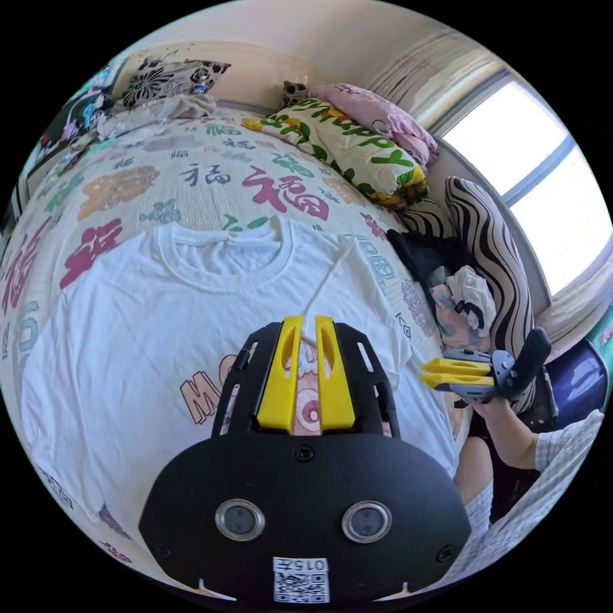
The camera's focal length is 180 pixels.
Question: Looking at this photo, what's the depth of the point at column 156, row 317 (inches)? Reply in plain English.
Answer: From the lens, the point at column 156, row 317 is about 6.2 inches away.

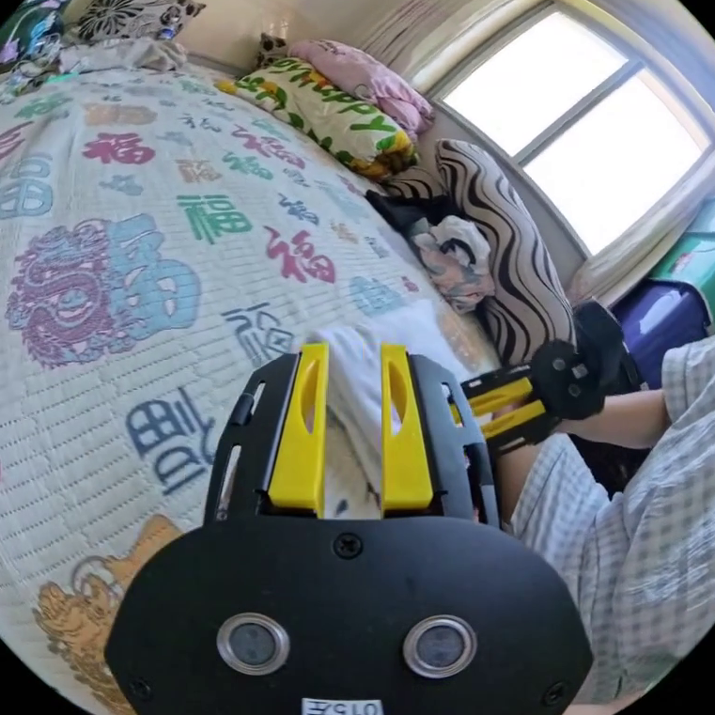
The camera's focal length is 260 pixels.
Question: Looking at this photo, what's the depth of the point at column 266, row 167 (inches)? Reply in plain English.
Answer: From the lens, the point at column 266, row 167 is about 17.4 inches away.

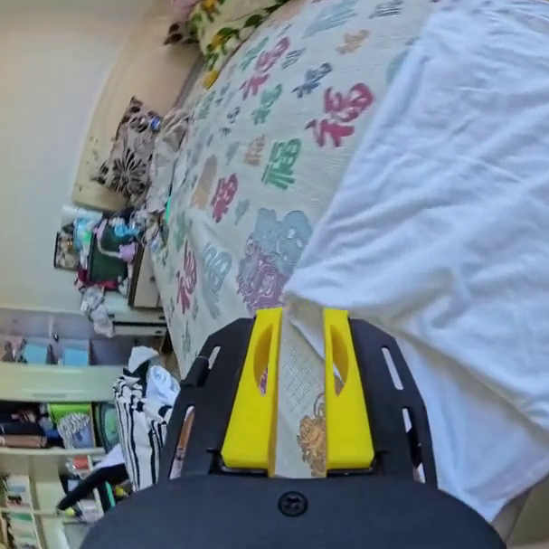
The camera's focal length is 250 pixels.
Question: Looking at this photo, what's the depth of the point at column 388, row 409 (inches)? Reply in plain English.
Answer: From the lens, the point at column 388, row 409 is about 2.6 inches away.

